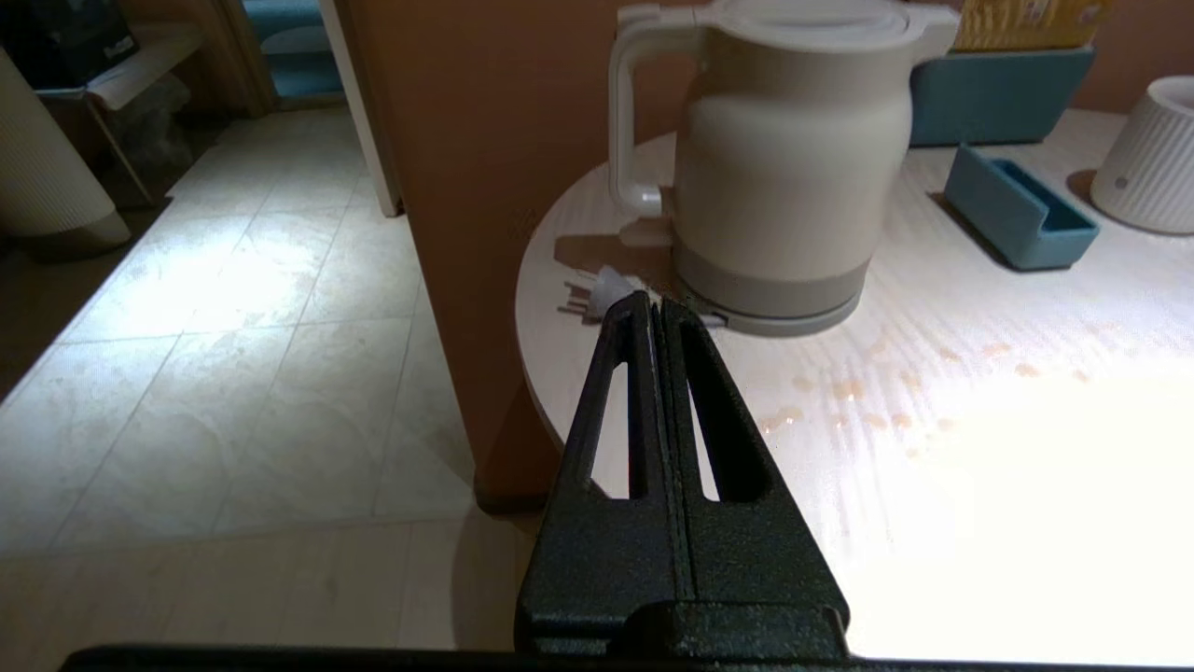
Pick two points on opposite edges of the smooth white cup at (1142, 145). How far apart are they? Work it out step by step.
Real size ≈ 10.4 cm
Endpoints: (1142, 99), (1142, 227)
Size in the image = 227 − 99 = 128 px
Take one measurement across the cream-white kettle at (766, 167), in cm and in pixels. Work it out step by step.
Real size ≈ 18.3 cm
Endpoints: (610, 167), (899, 167)
Size in the image = 899 − 610 = 289 px
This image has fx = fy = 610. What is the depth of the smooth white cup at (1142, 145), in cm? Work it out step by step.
Depth = focal length × real size ÷ size in the image = 610 × 10.4 ÷ 128 = 49.6 cm
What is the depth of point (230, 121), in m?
2.569
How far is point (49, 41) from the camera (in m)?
1.745
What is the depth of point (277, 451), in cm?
134.8
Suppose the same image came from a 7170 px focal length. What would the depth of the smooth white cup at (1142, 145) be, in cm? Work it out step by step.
Depth = focal length × real size ÷ size in the image = 7170 × 10.4 ÷ 128 = 582.6 cm
